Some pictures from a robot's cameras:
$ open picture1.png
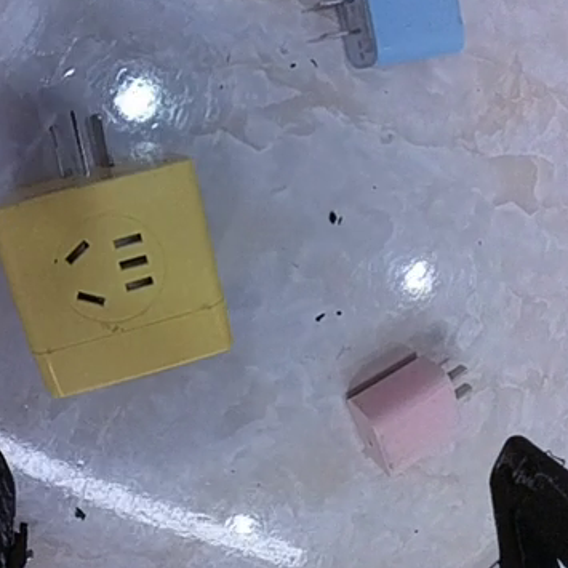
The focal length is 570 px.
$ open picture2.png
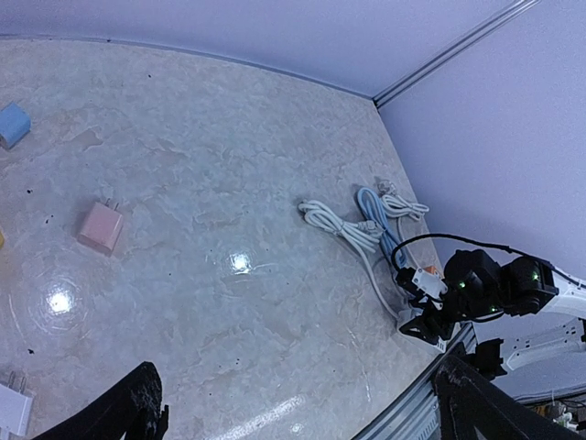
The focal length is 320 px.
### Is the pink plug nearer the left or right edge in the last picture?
left

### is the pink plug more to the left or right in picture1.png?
right

